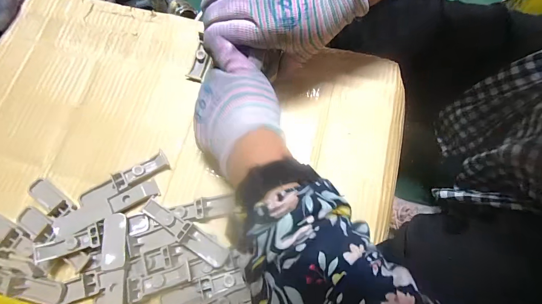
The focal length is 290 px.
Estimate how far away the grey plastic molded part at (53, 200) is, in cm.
30.5
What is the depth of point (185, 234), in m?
0.282
